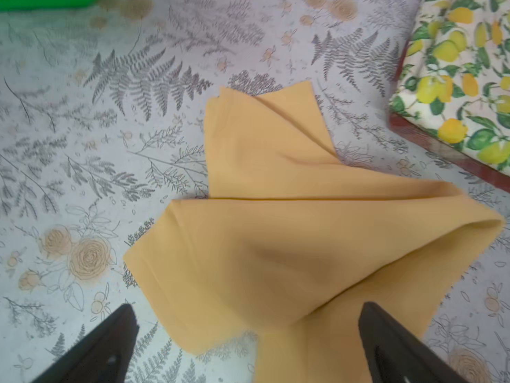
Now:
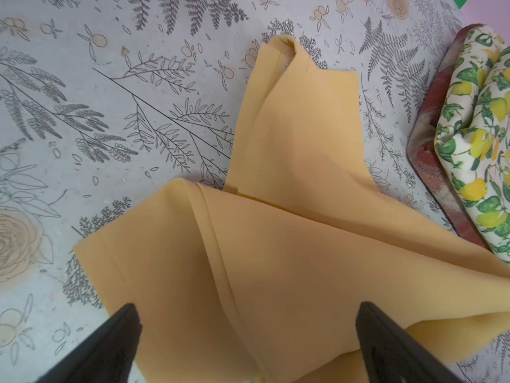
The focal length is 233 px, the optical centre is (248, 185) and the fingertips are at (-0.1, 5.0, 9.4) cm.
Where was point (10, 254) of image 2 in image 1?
[96, 261]
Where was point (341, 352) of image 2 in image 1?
[315, 304]
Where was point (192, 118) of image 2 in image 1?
[185, 159]
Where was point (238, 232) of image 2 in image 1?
[201, 226]
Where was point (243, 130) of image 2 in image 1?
[210, 155]
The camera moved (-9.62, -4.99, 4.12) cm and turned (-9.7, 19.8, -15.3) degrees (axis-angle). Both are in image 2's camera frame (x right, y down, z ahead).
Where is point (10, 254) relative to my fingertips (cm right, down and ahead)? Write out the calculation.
Same point in image 1: (96, 261)
Lens distortion: small
Corrected for the turn = (96, 261) rotated by (9.7, -19.8, 15.3) degrees = (-68, 170)
Shift in y = 170 - 254 = -84 px
Pixels from centre = 170 - 185 = -15 px
Depth = (focal length * move down - pixels from centre * move ahead) / shift = (233 * (-4.99) - (-15) * 4.12) / (-84) = (-1162.67 - (-61.8)) / (-84) = -1100.87 / (-84) = 13.1 cm
Right of the camera ~ -13.4 cm
Down from the camera ~ 3.7 cm
Offset = (right, down, depth) - fingertips = (-13.4, 3.7, 13.1) - (-0.1, 5.0, 9.4) = (-13.3, -1.3, 3.7) cm
If I closed now, would that point be between the fingertips? no
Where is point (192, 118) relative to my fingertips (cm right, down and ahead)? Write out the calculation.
Same point in image 1: (185, 159)
Lens distortion: small
Corrected for the turn = (185, 159) rotated by (9.7, -19.8, 15.3) degrees = (99, 78)
Shift in x = 99 - 192 = -93 px
Pixels from centre = 99 - 248 = -149 px
Depth = (focal length * move right - pixels from centre * move ahead) / shift = (233 * (-9.62) - (-149) * 4.12) / (-93) = (-2241.46 - (-613.88)) / (-93) = -1627.58 / (-93) = 17.5 cm
Right of the camera ~ -4.2 cm
Down from the camera ~ -4.7 cm
Offset = (right, down, depth) - fingertips = (-4.2, -4.7, 17.5) - (-0.1, 5.0, 9.4) = (-4.1, -9.7, 8.1) cm
If I closed now, would that point be between the fingertips? no
